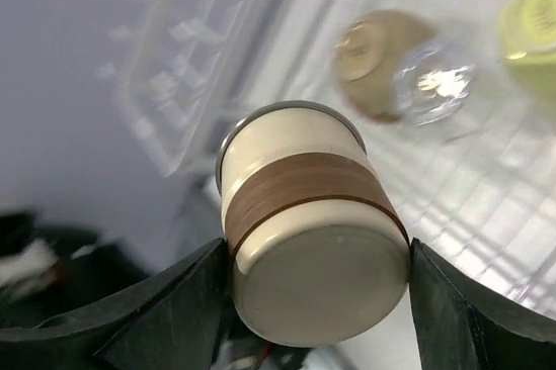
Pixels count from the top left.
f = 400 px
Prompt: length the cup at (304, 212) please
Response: roughly 4.0 in

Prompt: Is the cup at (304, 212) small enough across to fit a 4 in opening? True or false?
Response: true

